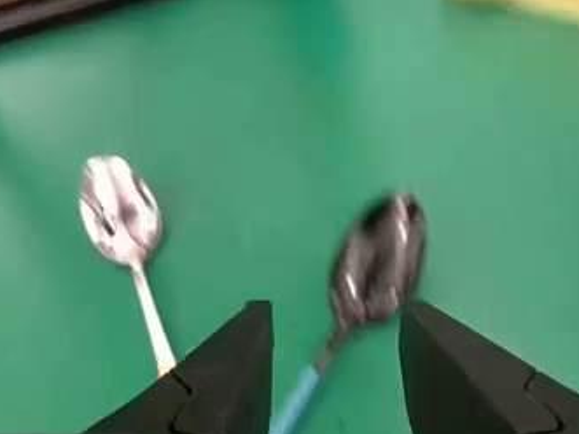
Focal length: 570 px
Which would a vertical shutter slit moving right-to-left across the frame expose first, the plain metal spoon at (x=119, y=209) or the light blue handle at (x=298, y=399)?
(a) the light blue handle (b) the plain metal spoon
Answer: (a) the light blue handle
Suppose the plain metal spoon at (x=119, y=209) is rotated so it points at the light blue handle at (x=298, y=399). Does it then point left or right in the camera's view?
(a) right (b) left
Answer: (a) right
Scanning this photo from top to bottom, which do you reach first, the light blue handle at (x=298, y=399) or the plain metal spoon at (x=119, y=209)?
(a) the light blue handle (b) the plain metal spoon
Answer: (b) the plain metal spoon
